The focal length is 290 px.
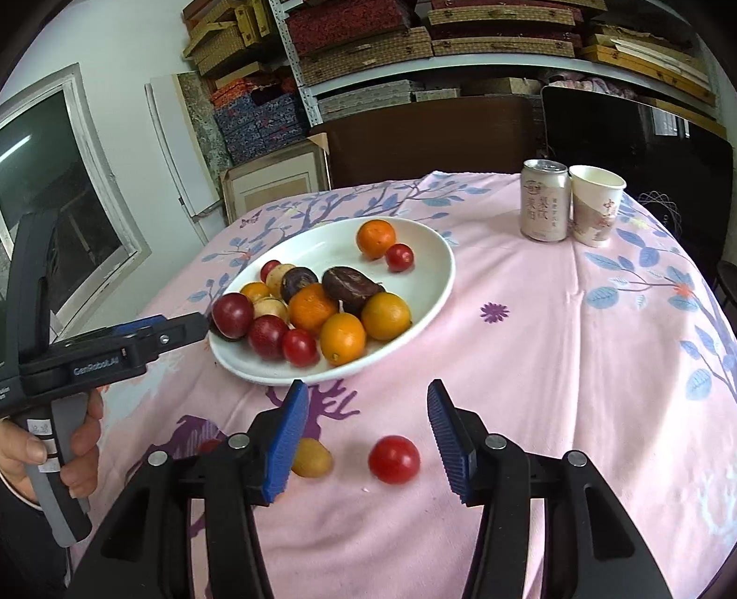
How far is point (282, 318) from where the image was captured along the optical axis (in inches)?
10.29

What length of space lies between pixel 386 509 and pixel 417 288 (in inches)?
7.60

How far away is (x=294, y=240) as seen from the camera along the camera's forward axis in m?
0.376

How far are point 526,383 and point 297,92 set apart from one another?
140.0 centimetres

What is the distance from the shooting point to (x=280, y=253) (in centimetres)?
36.8

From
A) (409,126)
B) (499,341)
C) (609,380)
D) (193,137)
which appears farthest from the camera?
(193,137)

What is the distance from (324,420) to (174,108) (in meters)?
1.610

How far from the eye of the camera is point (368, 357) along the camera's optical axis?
184mm

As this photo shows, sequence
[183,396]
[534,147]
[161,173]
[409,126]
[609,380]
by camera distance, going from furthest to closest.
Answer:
[161,173], [409,126], [534,147], [183,396], [609,380]

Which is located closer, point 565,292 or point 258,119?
point 565,292

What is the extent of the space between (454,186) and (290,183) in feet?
3.075

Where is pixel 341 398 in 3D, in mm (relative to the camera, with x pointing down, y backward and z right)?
(74, -208, -21)

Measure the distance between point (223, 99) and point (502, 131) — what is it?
54.27 inches

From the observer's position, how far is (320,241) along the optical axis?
0.377 m

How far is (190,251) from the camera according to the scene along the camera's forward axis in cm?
126.7

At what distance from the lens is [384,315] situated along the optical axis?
21.2 centimetres

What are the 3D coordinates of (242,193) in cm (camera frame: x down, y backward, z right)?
(-54.2, -129.6, -63.7)

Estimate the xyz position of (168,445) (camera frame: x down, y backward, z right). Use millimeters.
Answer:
(137, -201, -193)

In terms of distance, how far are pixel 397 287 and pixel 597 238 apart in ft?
0.811

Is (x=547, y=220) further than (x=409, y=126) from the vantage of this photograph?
No

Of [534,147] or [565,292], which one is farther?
[534,147]

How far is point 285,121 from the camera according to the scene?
3.778ft

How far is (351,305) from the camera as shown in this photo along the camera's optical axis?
225 mm
